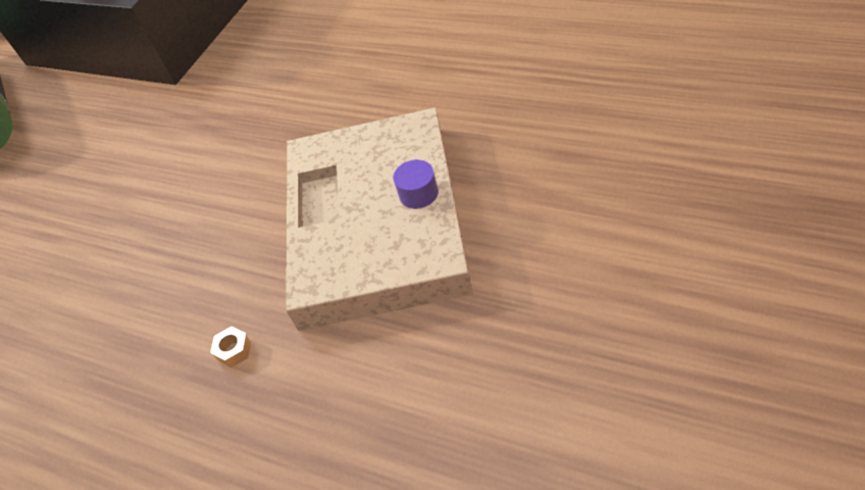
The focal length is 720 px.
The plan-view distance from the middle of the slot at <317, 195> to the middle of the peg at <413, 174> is 5.7 cm.
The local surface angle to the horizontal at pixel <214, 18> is 90°.
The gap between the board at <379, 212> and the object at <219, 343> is 2.4 cm.
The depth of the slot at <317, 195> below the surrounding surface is 0.8 cm.
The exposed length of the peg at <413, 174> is 1.5 cm.
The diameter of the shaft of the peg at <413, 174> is 2.1 cm.
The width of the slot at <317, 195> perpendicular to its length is 2.3 cm.
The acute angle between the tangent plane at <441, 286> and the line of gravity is 0°.
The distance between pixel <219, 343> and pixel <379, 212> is 10.4 cm.
